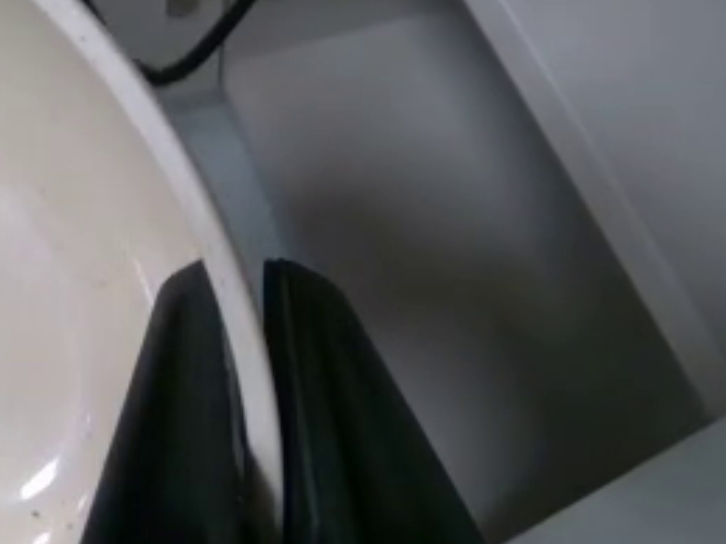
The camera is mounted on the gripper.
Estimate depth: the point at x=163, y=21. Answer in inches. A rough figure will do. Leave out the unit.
22
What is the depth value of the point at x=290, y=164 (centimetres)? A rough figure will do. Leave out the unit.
62
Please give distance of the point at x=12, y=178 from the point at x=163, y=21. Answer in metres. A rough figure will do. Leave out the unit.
0.46
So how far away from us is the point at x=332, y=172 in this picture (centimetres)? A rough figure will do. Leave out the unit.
62
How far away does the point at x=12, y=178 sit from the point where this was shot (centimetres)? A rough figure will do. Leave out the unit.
14
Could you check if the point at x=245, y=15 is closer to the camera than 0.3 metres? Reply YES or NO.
NO
